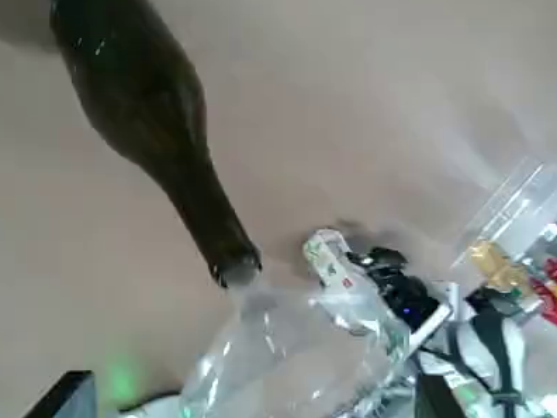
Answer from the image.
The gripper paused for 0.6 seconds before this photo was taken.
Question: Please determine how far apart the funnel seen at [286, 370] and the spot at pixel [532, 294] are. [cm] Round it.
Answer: 102 centimeters.

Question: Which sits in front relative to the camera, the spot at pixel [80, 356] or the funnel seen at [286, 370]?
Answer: The funnel seen at [286, 370].

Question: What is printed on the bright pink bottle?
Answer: The bottle is dark, not pink.

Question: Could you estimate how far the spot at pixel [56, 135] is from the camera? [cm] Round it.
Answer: 53 centimeters.

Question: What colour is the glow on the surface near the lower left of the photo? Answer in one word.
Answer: Green

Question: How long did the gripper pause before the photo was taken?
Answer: The gripper paused for 0.6 seconds.

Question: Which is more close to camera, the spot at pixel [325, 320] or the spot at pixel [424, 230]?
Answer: The spot at pixel [325, 320].

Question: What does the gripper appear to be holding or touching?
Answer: It appears to be holding a see-through plastic object that narrows at one end.

